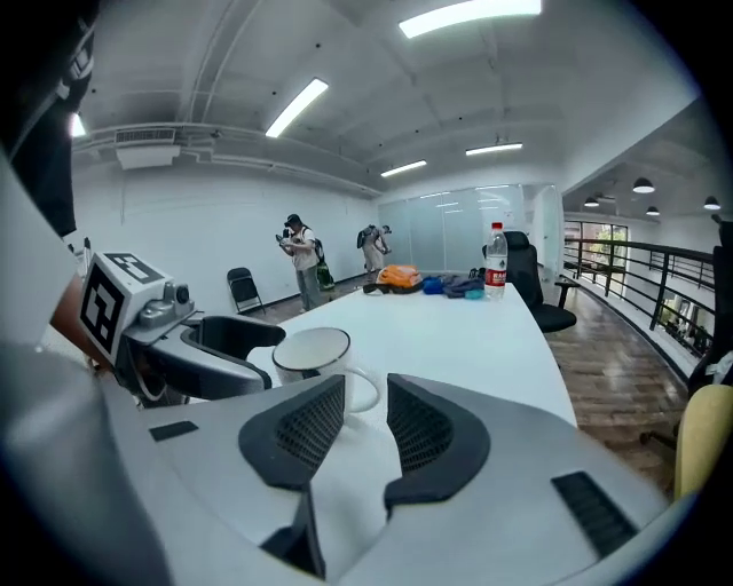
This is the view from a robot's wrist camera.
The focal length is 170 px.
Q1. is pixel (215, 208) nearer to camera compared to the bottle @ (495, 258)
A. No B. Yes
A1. A. No

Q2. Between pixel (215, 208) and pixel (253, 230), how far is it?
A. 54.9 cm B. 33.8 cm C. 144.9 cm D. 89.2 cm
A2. D. 89.2 cm

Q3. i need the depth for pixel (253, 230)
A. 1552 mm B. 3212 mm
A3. B. 3212 mm

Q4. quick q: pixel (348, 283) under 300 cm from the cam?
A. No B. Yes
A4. A. No

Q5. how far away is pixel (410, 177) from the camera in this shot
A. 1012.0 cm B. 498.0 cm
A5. B. 498.0 cm

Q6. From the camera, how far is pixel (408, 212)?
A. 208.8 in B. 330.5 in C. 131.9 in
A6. A. 208.8 in

